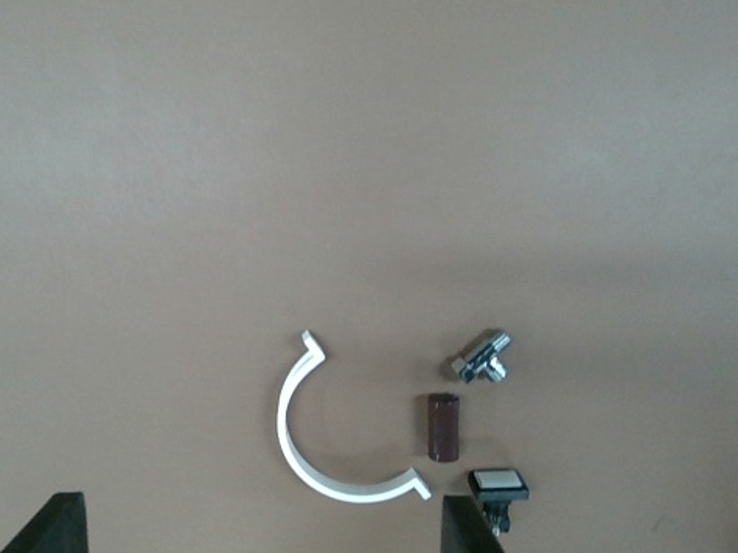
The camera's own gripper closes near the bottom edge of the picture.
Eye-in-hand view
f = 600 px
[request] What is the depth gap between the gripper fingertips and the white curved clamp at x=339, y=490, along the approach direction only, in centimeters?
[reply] approximately 41.2 centimeters
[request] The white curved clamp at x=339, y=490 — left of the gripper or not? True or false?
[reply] false
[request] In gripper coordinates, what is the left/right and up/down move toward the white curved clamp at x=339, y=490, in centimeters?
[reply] right 4.7 centimeters and down 15.9 centimeters
